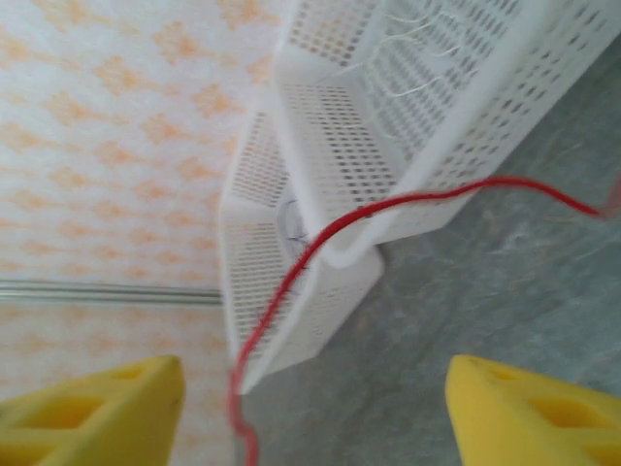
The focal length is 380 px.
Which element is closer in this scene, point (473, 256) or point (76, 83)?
point (473, 256)

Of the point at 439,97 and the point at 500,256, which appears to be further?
the point at 439,97

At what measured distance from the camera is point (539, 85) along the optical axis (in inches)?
8.54

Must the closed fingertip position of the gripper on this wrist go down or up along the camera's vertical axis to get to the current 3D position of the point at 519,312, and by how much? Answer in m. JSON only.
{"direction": "down", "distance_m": 0.022}

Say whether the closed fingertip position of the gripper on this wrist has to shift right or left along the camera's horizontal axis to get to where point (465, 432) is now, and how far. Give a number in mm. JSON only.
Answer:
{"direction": "right", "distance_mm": 33}

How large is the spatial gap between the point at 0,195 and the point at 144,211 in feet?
0.722

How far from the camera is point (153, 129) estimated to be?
57.7cm

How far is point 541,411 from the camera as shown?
0.071m

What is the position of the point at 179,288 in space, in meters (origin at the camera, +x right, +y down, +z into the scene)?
(-0.343, 0.149, 0.959)

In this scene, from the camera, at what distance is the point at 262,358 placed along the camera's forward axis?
39.6 cm

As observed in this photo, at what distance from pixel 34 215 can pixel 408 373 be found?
0.689 meters

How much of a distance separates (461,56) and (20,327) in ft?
3.109

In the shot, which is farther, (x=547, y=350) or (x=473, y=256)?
(x=473, y=256)

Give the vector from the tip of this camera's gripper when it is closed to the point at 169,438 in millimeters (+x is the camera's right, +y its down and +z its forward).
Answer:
(-34, 13, -6)

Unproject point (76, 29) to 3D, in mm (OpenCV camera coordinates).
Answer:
(-284, -238, 447)

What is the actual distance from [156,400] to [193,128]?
56.5cm

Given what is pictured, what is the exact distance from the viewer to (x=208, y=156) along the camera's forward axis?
0.638m

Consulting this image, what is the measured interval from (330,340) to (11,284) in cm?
74.4

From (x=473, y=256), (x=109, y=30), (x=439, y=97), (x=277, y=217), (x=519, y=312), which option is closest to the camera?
(x=519, y=312)

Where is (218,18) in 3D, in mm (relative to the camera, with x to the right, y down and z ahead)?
(-118, -261, 466)

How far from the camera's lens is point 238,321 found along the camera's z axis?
52.6 centimetres

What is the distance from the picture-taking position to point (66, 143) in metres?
0.567

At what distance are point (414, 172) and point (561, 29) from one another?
0.097 metres

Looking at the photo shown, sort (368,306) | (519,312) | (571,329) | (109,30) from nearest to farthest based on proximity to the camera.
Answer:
(571,329)
(519,312)
(368,306)
(109,30)

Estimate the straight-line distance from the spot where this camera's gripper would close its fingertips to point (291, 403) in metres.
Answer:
0.523

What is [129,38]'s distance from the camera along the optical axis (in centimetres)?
46.6

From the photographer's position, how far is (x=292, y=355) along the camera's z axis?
0.448 m
